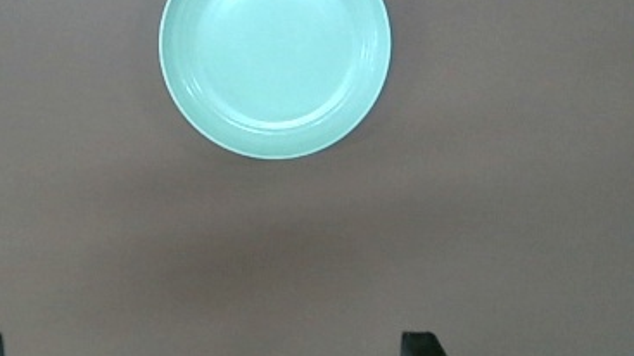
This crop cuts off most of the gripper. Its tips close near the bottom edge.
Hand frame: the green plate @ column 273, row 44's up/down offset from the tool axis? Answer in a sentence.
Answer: The TCP, moving up or down in the tool frame to center on the green plate, needs to go 0.069 m up.
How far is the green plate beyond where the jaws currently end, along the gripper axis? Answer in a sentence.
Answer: The remaining forward travel before the fingers are even with the green plate is 0.434 m.
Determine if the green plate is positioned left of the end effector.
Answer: no
